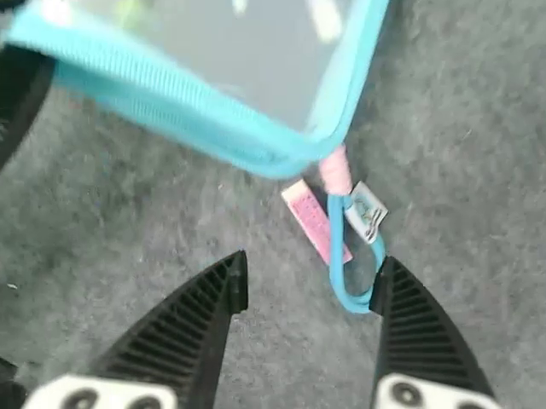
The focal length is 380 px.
<question>Looking at this photo, what's the depth of the surface at 39,164?</question>
<answer>Depth: 23.2 cm.</answer>
<question>I'm trying to tell which is farther from the camera, the surface at 386,388 or the surface at 316,168.</question>
<answer>It would be the surface at 316,168.</answer>
<question>depth from camera for the surface at 444,145</question>
<answer>24.0 cm from the camera.</answer>
<question>Which of the surface at 67,251 and the surface at 78,50 is at the front, depth-wise?</question>
<answer>The surface at 78,50, by the look of it.</answer>
<question>Depth of the surface at 230,37 from the viewer?</question>
<answer>That's 22.2 cm.</answer>
